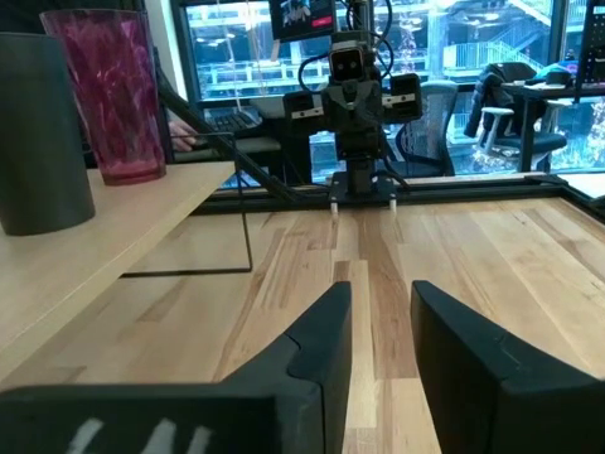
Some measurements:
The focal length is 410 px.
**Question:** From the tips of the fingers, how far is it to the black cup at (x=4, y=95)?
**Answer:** 11.0 inches

